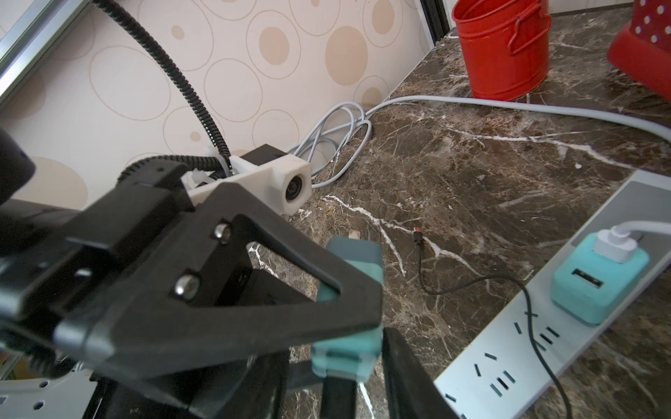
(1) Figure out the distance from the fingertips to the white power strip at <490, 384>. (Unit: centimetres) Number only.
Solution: 15.0
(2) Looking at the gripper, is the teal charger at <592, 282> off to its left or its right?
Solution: right
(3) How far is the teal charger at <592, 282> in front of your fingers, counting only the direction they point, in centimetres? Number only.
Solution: 4.1
